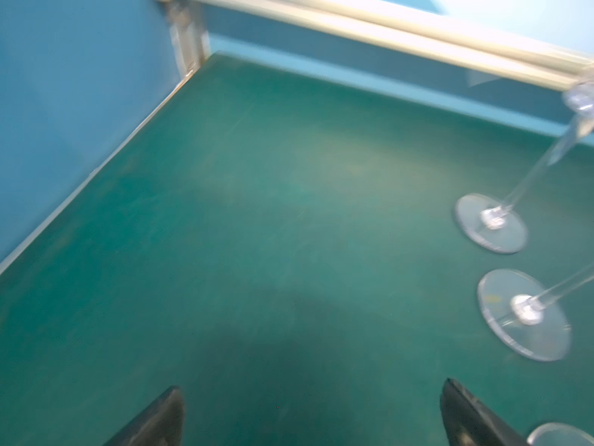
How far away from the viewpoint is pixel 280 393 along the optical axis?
0.465ft

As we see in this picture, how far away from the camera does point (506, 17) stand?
0.313 meters

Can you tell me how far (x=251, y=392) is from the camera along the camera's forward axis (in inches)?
5.54

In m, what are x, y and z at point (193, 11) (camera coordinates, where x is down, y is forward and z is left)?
(-0.251, 0.366, 0.132)

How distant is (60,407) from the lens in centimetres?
13.0

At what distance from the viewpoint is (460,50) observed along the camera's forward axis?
299 mm

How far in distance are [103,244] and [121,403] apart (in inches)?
4.19

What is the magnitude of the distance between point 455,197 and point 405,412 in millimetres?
208

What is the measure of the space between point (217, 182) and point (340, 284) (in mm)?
142

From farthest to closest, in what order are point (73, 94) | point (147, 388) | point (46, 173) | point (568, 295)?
1. point (73, 94)
2. point (46, 173)
3. point (568, 295)
4. point (147, 388)

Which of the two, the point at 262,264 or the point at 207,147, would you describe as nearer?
the point at 262,264

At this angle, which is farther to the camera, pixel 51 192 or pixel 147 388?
pixel 51 192

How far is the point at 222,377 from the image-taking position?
144 mm

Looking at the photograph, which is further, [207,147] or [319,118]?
[319,118]

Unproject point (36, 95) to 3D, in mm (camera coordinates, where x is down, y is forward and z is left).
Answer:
(-105, 253, 231)

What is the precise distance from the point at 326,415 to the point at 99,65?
38.9cm

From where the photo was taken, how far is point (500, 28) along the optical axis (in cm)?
32.1

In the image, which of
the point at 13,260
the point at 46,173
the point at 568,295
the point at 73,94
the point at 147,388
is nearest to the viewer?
the point at 147,388

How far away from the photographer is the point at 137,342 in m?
0.153

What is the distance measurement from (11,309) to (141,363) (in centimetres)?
8.8

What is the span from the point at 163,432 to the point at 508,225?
31.1cm

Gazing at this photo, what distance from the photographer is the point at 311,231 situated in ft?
0.716

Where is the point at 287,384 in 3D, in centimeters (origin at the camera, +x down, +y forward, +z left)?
(9.0, 14.5, 0.5)
